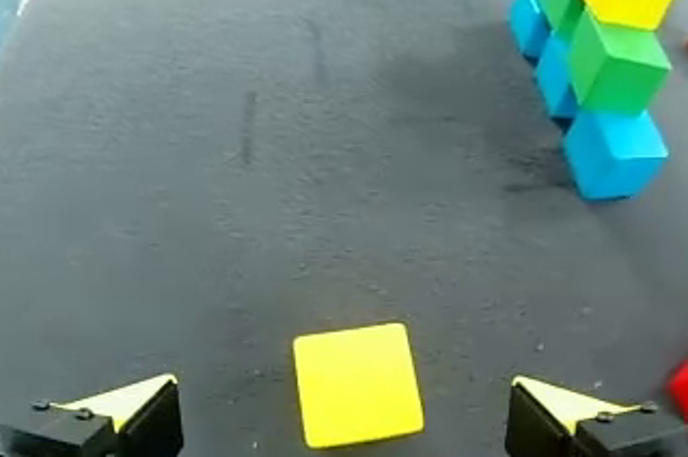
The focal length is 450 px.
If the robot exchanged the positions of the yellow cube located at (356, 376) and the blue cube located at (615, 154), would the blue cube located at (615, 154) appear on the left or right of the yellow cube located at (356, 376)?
left

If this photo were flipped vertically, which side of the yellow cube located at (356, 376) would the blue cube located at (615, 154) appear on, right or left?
right

